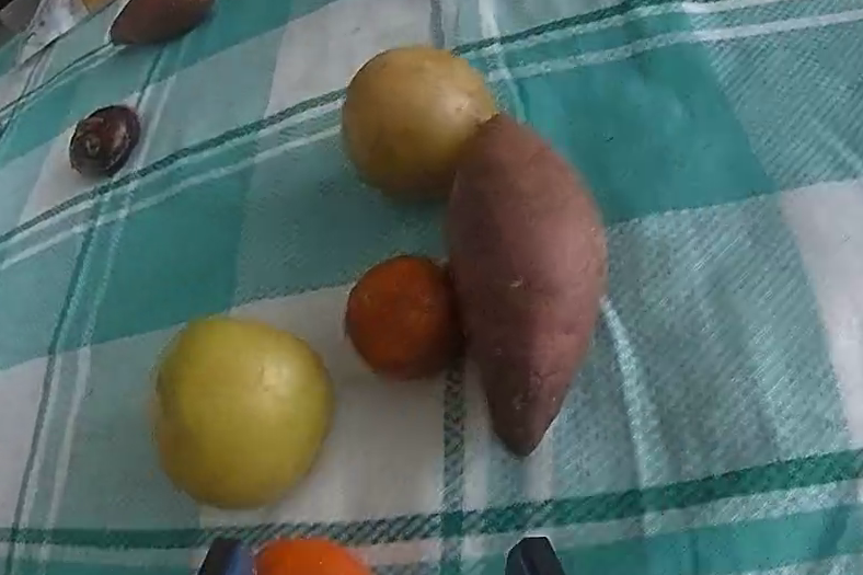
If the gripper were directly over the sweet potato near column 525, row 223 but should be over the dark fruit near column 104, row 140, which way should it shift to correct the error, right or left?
left

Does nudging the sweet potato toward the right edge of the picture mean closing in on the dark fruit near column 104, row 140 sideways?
no

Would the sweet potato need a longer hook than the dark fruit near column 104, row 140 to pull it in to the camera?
no

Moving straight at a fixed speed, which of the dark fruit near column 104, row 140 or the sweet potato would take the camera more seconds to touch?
the dark fruit

